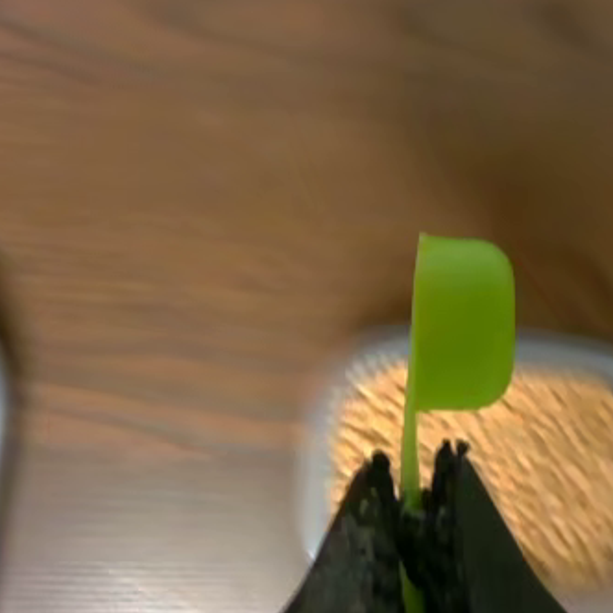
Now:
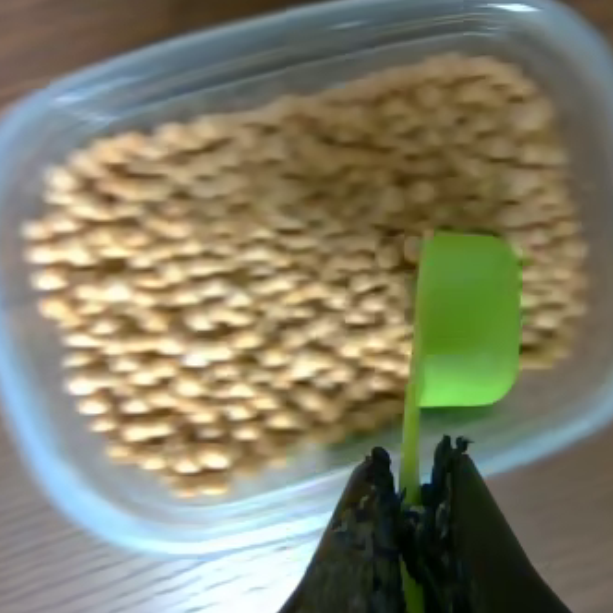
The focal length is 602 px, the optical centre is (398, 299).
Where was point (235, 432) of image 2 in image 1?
hidden
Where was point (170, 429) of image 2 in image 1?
hidden
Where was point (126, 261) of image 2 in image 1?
[381, 436]
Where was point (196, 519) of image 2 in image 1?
hidden
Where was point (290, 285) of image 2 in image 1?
hidden
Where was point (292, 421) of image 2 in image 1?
hidden
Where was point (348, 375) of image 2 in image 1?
hidden
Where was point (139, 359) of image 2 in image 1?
hidden
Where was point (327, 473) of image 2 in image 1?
hidden
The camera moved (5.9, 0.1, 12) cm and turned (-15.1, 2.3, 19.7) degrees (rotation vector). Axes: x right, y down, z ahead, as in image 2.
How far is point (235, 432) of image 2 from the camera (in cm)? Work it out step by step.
In image 1: hidden, so can't triangulate
Depth by eye ≈ 15.4 cm
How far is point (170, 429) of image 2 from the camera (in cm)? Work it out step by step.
In image 1: hidden, so can't triangulate
Depth by eye ≈ 14.9 cm
